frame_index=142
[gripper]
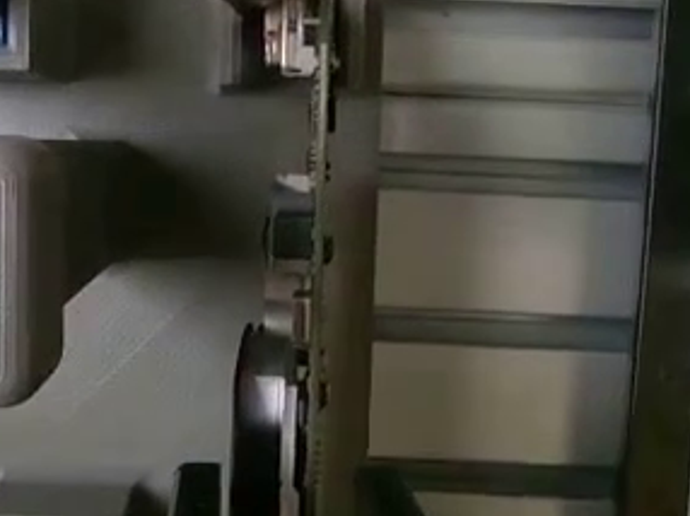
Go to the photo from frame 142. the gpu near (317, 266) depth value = 6.3 inches
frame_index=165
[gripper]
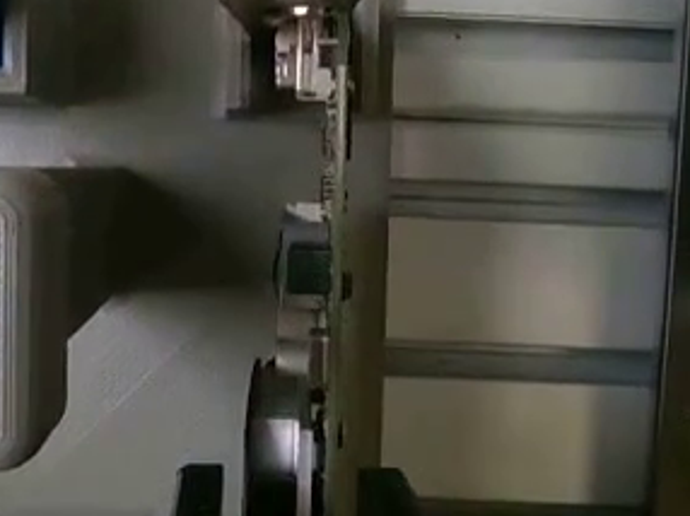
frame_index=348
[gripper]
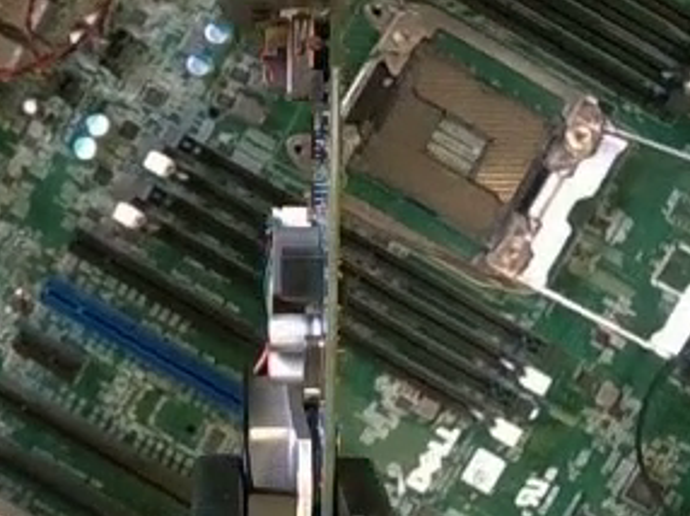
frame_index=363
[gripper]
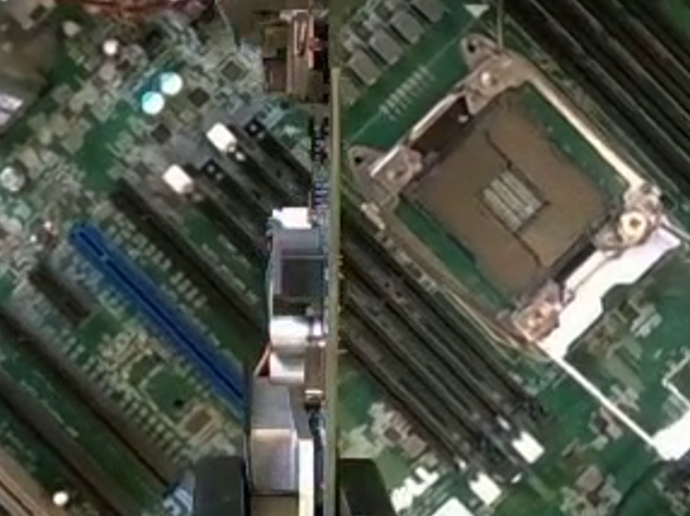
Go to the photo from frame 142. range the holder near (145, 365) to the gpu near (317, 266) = 3.7 inches
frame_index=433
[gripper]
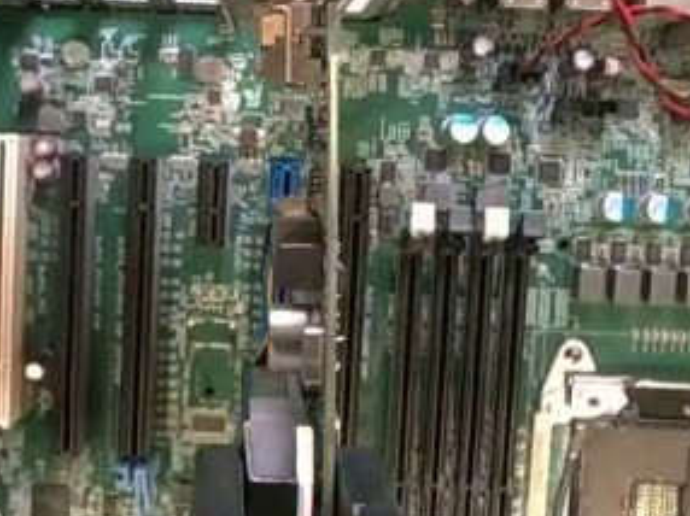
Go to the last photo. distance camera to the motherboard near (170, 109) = 10.9 inches
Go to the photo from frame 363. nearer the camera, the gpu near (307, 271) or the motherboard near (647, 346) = the gpu
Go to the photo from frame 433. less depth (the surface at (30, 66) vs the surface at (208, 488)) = the surface at (208, 488)
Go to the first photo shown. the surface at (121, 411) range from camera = 9.4 inches
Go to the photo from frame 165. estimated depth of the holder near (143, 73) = 8.7 inches
